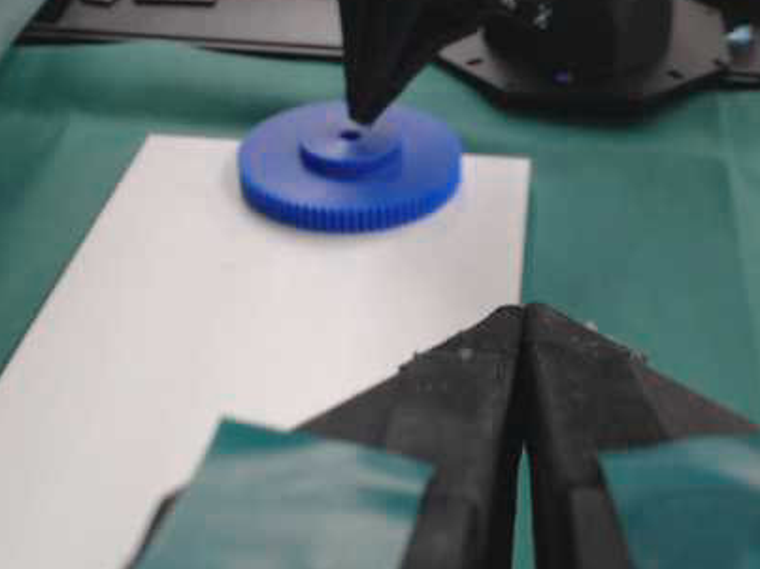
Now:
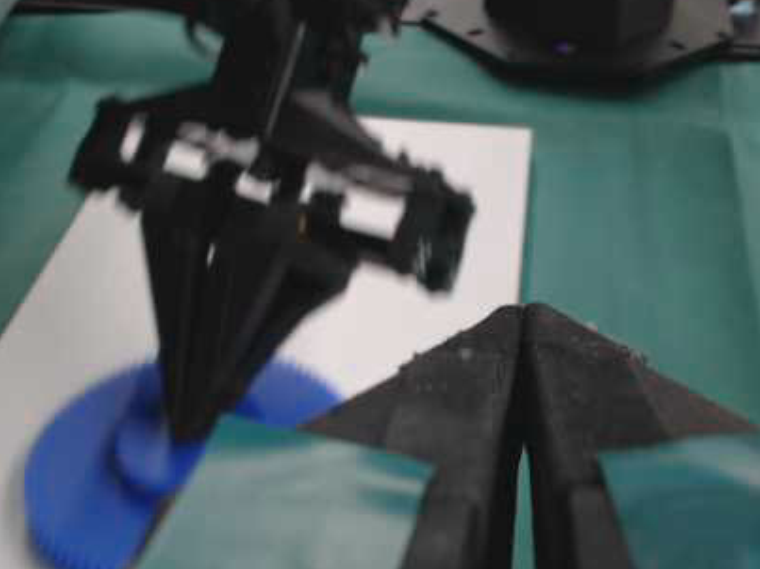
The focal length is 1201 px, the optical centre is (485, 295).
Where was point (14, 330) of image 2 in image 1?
[16, 362]
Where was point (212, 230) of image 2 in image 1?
moved
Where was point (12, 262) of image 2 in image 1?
[14, 294]
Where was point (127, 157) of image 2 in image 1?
moved
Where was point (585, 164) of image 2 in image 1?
[584, 193]
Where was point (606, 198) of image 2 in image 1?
[605, 227]
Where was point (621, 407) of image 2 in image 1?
on the gripper
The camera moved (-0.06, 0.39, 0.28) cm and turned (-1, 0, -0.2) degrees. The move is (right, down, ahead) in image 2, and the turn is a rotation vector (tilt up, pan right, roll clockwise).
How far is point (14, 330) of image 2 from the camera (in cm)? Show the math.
Match in image 1: (16, 362)
Lens distortion: small
Without the rotation = (16, 362) rotated by (1, 0, 0.2) degrees = (16, 339)
Disparity in y = 339 − 330 = 9 px, too small to triangulate
Estimated depth ≈ 47.3 cm
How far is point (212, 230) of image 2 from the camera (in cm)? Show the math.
Match in image 1: it moved, so can't triangulate
Estimated depth ≈ 37.1 cm
